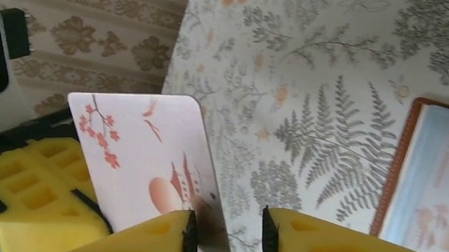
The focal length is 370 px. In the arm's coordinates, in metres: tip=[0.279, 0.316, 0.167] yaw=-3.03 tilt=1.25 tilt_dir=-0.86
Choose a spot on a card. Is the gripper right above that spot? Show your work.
Card: at (148, 143)
Spot straight below the gripper: (230, 225)
Error right in the image: about -0.002 m
Error up in the image: about 0.019 m
Image right, in the arm's axes = (cos(yaw), sin(yaw)) = (cos(-3.03), sin(-3.03)) = (-0.994, -0.111)
Image up, in the arm's axes = (-sin(yaw), cos(yaw)) = (0.111, -0.994)
Move = error right * image right + error up * image up = -0.002 * (-0.994, -0.111) + 0.019 * (0.111, -0.994) = (0.004, -0.019) m
Goal = tip + move = (0.279, 0.316) + (0.004, -0.019) = (0.283, 0.297) m
Length of the move = sqrt(0.004^2 + (-0.019)^2) = 0.019 m
Lined up (within 0.02 m)? 0.019 < 0.02, so yes
